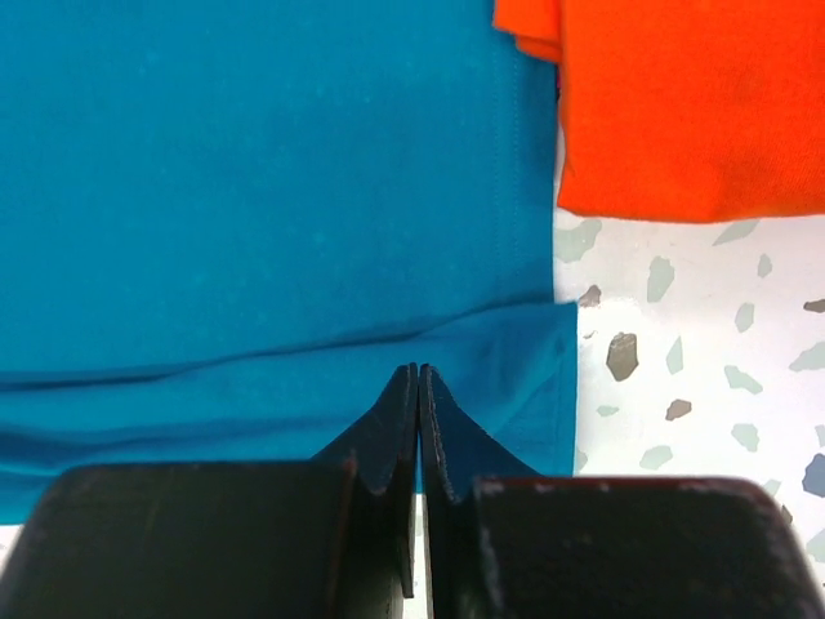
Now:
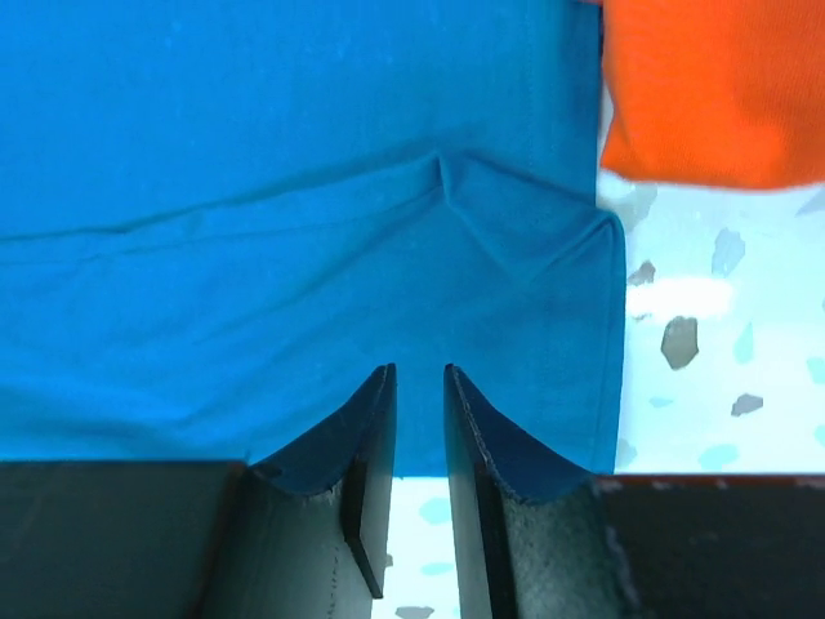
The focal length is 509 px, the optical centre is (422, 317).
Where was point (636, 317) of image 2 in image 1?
[585, 336]
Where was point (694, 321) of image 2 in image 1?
[633, 337]
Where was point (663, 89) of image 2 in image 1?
[617, 140]
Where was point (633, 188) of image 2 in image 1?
[582, 221]
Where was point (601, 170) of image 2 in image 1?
[556, 210]
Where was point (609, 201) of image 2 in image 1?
[561, 232]
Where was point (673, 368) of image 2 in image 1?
[617, 379]
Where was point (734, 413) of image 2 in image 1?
[668, 418]
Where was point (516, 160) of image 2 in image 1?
[480, 194]
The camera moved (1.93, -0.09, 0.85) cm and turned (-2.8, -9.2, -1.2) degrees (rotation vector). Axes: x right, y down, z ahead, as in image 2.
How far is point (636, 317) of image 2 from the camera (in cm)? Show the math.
Match in image 1: (585, 336)
Lens distortion: small
Corrected for the turn = (585, 336) rotated by (2.8, 9.2, 1.2) degrees = (680, 316)
Parallax in x = 680 − 636 = 44 px
Pixels from centre = 680 − 422 = 258 px
Depth = (focal length × move right − pixels from centre × move ahead) ÷ parallax = (509 × 1.93 − 258 × 0.85) ÷ 44 = (982.37 − 219.3) ÷ 44 = 763.07 ÷ 44 = 17.3 cm
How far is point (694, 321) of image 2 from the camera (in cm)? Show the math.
Match in image 1: (633, 337)
Lens distortion: small
Corrected for the turn = (633, 337) rotated by (2.8, 9.2, 1.2) degrees = (736, 318)
Parallax in x = 736 − 694 = 42 px
Pixels from centre = 736 − 422 = 314 px
Depth = (focal length × move right − pixels from centre × move ahead) ÷ parallax = (509 × 1.93 − 314 × 0.85) ÷ 42 = (982.37 − 266.9) ÷ 42 = 715.47 ÷ 42 = 17.0 cm
